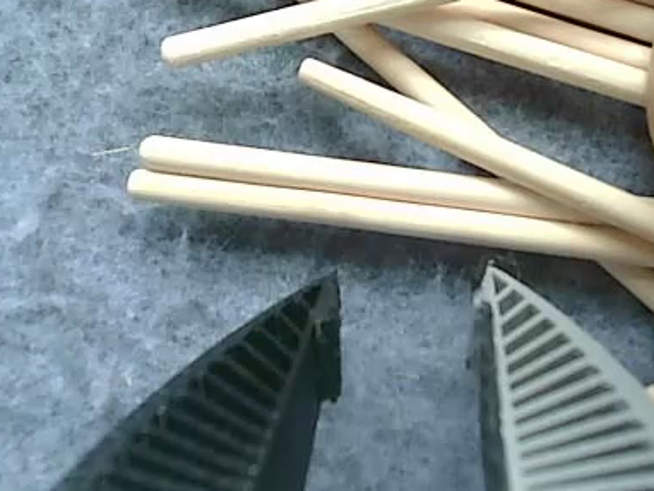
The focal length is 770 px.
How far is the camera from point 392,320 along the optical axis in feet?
0.439

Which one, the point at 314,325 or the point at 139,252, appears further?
the point at 139,252

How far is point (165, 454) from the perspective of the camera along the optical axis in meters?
0.094

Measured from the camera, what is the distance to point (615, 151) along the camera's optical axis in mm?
130

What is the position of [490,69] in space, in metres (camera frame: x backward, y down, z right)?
(-0.132, -0.031, 0.029)

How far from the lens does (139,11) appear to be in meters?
0.141

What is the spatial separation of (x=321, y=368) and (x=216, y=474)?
3.1cm

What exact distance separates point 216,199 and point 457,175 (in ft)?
0.136

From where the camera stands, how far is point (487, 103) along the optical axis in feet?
0.435

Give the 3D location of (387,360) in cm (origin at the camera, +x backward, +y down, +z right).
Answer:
(-13.4, 2.0, 1.0)

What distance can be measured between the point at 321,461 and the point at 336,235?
0.038m

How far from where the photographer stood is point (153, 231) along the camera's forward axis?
140mm

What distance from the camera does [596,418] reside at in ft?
0.296

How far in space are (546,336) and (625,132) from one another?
0.148 ft

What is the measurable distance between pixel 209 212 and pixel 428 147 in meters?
0.040

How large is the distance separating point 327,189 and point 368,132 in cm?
1.6

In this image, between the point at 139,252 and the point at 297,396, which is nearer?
the point at 297,396

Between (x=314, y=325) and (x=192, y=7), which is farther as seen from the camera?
(x=192, y=7)

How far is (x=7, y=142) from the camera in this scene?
0.469 ft

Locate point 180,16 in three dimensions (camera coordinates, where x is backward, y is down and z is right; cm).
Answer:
(-14.0, -4.2, -2.7)

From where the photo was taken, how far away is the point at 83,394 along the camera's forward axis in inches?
5.54
